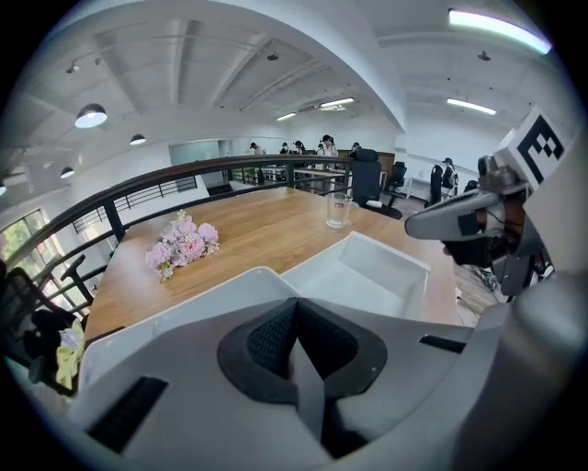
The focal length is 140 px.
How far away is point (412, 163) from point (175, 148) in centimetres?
882.5

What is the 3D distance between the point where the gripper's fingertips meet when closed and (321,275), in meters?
0.166

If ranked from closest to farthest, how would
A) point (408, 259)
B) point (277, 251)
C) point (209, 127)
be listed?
1. point (408, 259)
2. point (277, 251)
3. point (209, 127)

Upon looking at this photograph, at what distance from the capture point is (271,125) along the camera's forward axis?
5.718 metres

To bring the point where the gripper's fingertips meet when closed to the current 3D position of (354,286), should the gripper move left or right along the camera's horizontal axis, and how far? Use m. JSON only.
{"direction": "right", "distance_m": 0.105}

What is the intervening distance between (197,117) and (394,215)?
21.839 ft

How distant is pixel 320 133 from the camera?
5500mm

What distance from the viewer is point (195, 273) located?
0.255m

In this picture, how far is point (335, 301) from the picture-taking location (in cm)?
21.6

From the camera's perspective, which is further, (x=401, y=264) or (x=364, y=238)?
(x=364, y=238)

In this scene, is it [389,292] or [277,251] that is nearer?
[389,292]

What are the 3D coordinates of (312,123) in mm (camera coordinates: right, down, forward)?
(839, -5076, 5471)

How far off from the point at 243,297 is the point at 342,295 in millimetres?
165

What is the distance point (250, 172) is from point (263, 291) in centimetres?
531.6

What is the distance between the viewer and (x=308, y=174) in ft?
11.258

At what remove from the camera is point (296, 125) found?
590.2 centimetres

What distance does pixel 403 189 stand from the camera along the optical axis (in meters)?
4.377

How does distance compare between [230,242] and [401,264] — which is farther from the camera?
[230,242]

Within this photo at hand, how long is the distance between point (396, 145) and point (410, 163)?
0.837 metres

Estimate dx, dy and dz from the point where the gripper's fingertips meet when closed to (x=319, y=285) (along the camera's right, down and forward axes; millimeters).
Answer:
(37, 45, 136)

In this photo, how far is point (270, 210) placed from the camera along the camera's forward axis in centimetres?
58.2

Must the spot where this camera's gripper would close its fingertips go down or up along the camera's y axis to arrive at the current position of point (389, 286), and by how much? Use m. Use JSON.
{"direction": "down", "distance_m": 0.050}

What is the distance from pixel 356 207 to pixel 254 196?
22.42 inches

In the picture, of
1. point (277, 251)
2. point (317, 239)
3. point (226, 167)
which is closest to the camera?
point (277, 251)

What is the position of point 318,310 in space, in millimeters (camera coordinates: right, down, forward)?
(15, 51, 83)

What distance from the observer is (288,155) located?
3.475 ft

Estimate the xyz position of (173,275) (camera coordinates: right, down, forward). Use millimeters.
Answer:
(-268, 95, 241)
